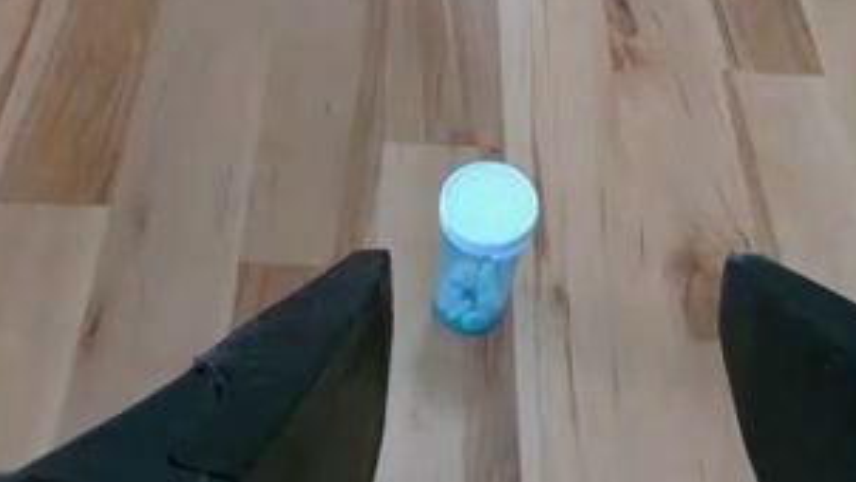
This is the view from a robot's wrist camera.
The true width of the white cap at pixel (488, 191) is 25 millimetres.
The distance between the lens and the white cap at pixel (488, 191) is 244 millimetres.
